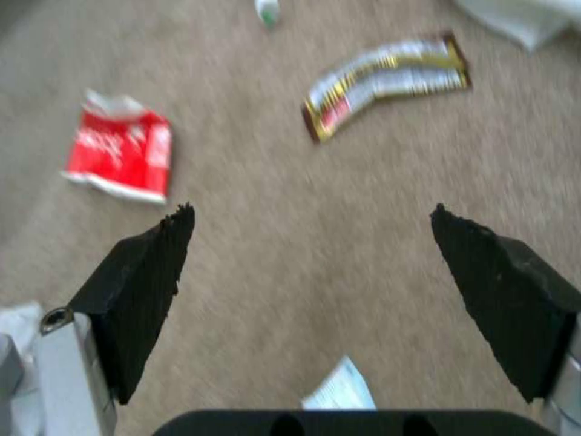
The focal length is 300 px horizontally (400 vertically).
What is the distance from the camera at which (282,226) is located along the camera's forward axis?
0.286 meters

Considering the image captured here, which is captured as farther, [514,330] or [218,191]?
[218,191]

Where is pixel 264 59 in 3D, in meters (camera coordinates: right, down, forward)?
(-0.036, -0.150, 0.369)

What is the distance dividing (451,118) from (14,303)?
1.562 ft

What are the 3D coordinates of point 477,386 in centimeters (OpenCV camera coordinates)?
(13.8, 9.5, 21.8)

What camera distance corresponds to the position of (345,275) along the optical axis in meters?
0.260

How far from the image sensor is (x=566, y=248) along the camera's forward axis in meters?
0.242

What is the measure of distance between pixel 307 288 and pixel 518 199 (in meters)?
0.198

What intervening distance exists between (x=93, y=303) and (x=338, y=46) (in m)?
0.346

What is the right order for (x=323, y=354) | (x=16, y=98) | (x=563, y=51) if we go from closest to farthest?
(x=323, y=354), (x=563, y=51), (x=16, y=98)

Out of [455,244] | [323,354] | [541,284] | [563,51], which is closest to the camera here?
[541,284]

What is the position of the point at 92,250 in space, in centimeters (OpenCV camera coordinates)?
(-21.5, 2.7, 31.1)

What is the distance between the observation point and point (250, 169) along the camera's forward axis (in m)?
0.315

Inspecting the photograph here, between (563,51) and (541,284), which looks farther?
(563,51)

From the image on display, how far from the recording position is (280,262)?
0.274m

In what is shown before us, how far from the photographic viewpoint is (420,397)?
0.220 meters

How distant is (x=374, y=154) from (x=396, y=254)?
82 mm

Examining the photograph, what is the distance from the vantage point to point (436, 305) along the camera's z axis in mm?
241

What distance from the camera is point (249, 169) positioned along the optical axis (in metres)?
0.315

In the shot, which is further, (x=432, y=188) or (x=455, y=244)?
(x=432, y=188)

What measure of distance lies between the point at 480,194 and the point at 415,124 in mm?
81

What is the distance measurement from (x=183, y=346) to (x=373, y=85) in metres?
0.274

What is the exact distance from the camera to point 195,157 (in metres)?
0.332
